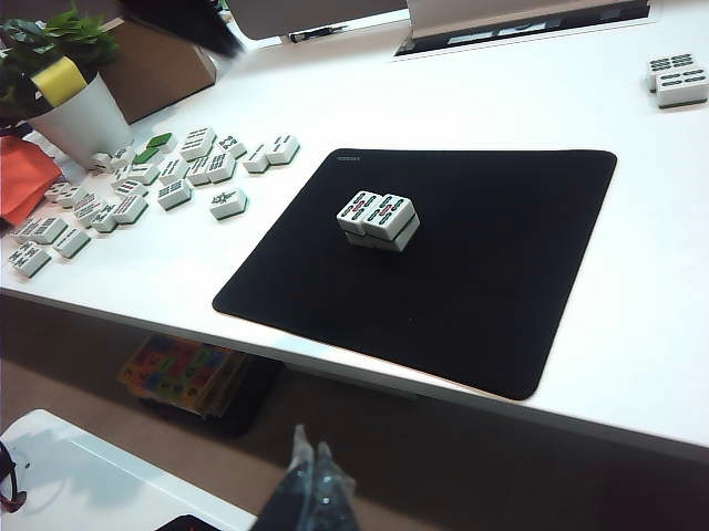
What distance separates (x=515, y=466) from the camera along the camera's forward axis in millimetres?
1098

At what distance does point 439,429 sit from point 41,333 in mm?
1737

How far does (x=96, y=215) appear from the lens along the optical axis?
79.9 centimetres

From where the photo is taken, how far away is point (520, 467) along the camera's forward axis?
1.09m

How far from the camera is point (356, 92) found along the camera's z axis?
2.660 feet

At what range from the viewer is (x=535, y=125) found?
584 millimetres

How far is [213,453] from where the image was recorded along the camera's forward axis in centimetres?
139.0

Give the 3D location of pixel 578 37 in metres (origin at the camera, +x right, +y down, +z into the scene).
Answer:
(0.293, -0.306, 0.681)

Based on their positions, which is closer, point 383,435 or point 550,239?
point 550,239

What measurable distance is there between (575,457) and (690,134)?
80.2 centimetres

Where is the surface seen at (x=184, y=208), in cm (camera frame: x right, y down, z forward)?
(-26.3, -8.3, 75.4)

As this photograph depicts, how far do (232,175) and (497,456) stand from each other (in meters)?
0.83

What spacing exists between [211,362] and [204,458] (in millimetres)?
284

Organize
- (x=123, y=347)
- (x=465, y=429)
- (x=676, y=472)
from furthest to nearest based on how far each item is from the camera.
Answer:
(x=123, y=347), (x=465, y=429), (x=676, y=472)

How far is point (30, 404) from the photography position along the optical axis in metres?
1.80

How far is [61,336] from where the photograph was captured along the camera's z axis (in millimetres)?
2018

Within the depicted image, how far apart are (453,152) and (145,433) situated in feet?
4.43

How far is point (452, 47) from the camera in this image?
2.617 ft

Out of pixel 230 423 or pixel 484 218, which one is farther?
pixel 230 423

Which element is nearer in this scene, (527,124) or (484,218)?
(484,218)

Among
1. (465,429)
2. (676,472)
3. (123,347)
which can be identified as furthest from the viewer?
(123,347)

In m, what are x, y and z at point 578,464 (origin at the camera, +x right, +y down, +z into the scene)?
(0.456, 0.419, 1.058)

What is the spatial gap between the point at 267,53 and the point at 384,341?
86.0 cm
